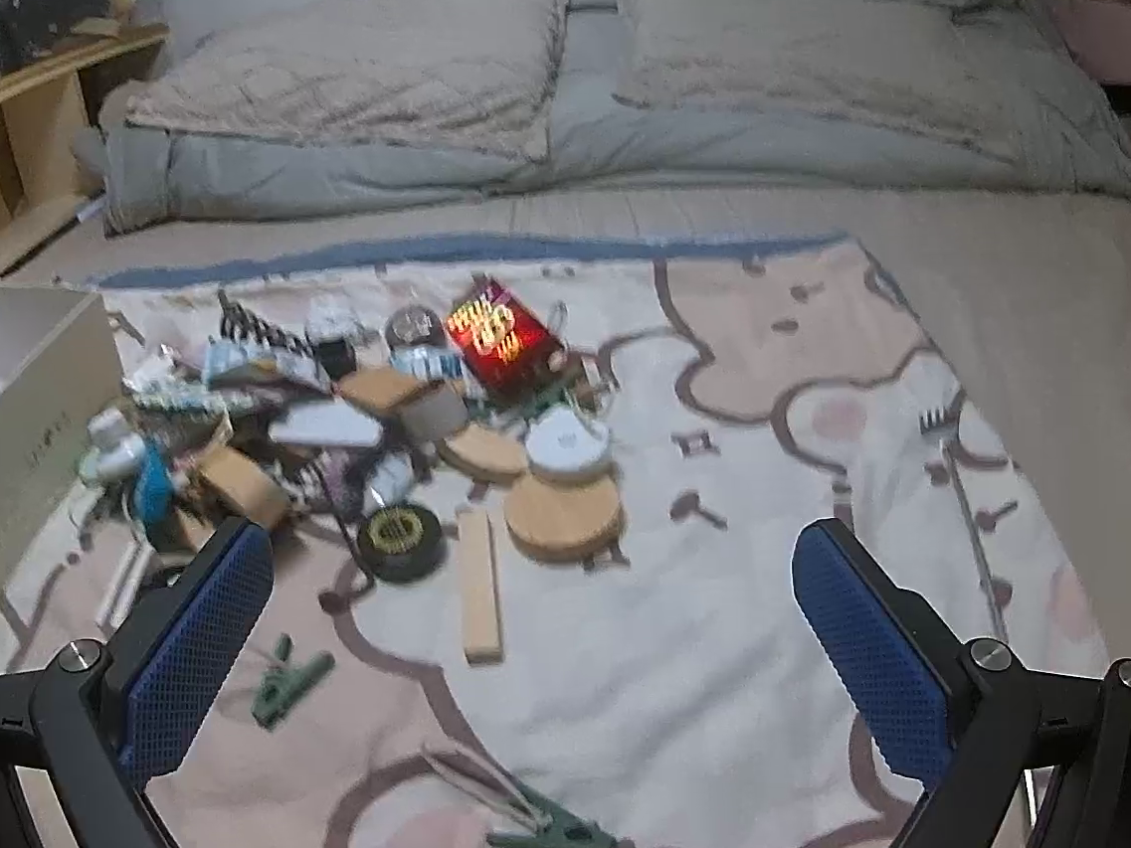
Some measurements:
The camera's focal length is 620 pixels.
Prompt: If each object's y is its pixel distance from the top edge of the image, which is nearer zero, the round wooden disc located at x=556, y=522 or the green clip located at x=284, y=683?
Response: The round wooden disc.

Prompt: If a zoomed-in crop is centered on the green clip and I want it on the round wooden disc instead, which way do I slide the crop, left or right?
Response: Right.

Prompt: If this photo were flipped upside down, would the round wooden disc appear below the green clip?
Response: Yes.

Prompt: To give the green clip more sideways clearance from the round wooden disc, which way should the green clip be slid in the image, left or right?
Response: Left.

